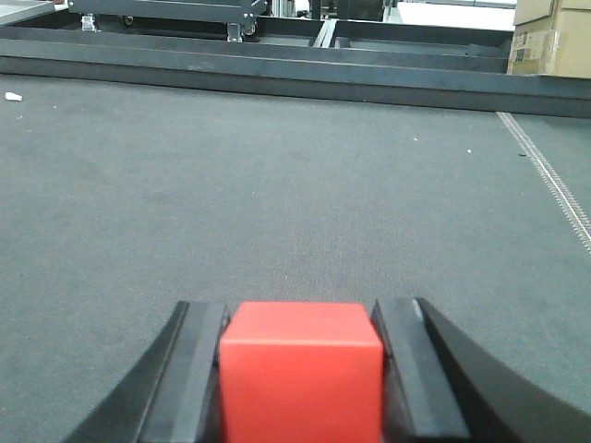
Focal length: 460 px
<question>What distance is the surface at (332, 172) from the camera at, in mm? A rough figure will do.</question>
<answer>In camera coordinates, the surface at (332, 172) has a depth of 733 mm.</answer>
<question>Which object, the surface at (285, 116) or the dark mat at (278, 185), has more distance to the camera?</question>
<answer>In terms of distance to the camera, between the surface at (285, 116) and the dark mat at (278, 185) the larger belongs to the surface at (285, 116).</answer>
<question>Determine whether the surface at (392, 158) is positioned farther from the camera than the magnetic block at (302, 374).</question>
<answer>yep</answer>
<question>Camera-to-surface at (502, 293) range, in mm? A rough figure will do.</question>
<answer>The z-distance from the camera to the surface at (502, 293) is 508 mm.</answer>
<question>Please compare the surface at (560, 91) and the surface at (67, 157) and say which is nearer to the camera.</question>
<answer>Measured from the camera, the closer of the surface at (560, 91) and the surface at (67, 157) is the surface at (67, 157).</answer>
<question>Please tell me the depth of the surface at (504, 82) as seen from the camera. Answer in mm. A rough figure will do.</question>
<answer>The camera's distance to the surface at (504, 82) comes out to 942 mm.</answer>
